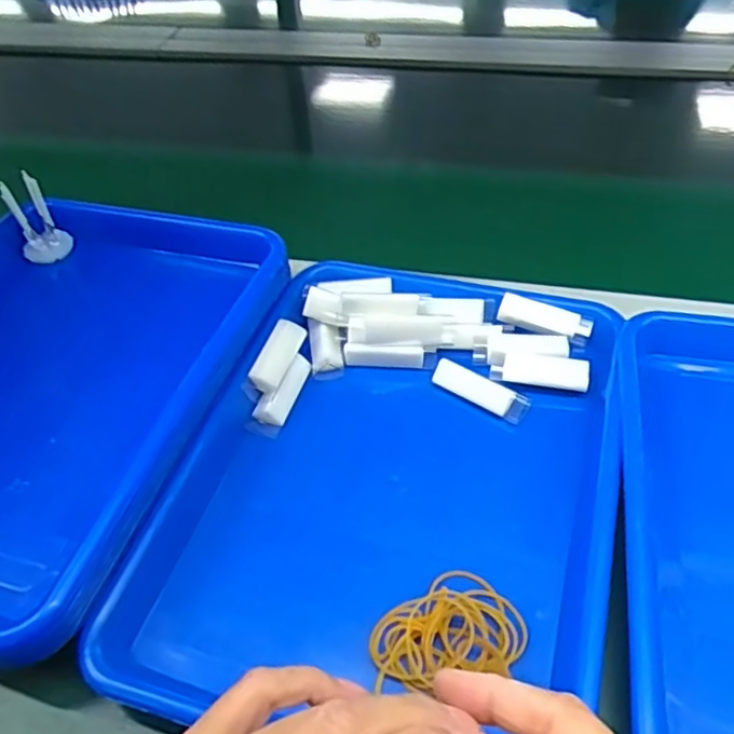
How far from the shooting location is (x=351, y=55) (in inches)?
48.26

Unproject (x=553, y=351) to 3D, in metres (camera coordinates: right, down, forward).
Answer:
(0.127, -0.011, 0.464)

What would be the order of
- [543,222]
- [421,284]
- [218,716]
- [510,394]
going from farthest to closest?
[543,222] → [421,284] → [510,394] → [218,716]

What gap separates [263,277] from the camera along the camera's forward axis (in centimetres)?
48.0

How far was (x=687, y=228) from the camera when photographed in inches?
92.62

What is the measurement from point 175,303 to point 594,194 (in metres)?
2.07

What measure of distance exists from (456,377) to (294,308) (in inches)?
5.06

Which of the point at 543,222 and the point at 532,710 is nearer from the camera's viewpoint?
the point at 532,710

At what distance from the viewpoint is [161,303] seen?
548 mm

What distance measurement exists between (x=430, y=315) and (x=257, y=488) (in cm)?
16.7

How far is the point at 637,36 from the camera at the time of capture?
4.837 feet

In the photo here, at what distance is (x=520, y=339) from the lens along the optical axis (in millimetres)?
474

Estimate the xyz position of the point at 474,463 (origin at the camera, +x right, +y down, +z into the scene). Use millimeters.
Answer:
(67, 61, 428)

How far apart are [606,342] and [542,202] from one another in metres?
2.00

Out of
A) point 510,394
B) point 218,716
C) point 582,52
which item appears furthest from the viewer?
point 582,52

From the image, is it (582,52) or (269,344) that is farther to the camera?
(582,52)

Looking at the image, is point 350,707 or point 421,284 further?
point 421,284

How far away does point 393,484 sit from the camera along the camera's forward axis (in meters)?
0.42

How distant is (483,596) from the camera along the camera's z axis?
36.4 cm

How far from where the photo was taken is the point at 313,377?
47.4cm

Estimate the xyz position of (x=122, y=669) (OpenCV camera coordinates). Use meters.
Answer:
(-0.124, 0.153, 0.345)

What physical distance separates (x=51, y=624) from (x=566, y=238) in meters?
2.29

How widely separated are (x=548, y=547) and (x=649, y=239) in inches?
87.65
